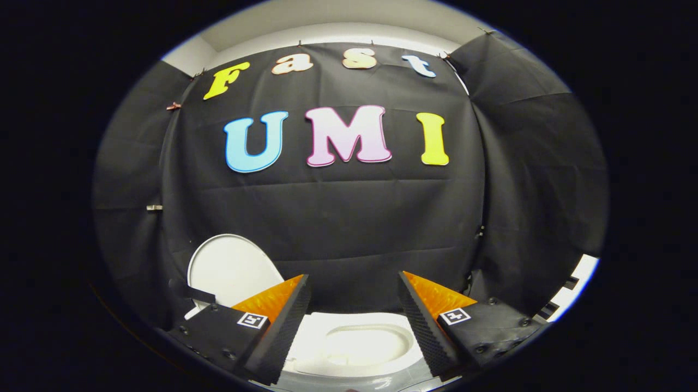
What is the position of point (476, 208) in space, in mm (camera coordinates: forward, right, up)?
(778, 647, -34)

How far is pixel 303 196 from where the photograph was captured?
0.690m

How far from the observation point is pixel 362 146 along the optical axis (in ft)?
2.311

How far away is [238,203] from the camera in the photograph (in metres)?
0.652

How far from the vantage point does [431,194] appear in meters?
0.748

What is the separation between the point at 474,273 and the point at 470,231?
1.085 feet

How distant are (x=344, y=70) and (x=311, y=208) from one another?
0.829m

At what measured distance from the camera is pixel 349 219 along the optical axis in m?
0.713

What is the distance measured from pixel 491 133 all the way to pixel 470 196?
43.2cm

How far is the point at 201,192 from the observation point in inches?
24.41

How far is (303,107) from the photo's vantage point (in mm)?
668

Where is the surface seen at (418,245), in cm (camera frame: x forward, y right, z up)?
(75.4, 29.6, -22.2)

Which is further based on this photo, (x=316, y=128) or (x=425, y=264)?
(x=425, y=264)

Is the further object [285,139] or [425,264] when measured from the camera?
[425,264]

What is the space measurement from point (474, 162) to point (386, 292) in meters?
0.879

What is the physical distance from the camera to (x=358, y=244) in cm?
72.1

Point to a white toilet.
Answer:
[355, 347]
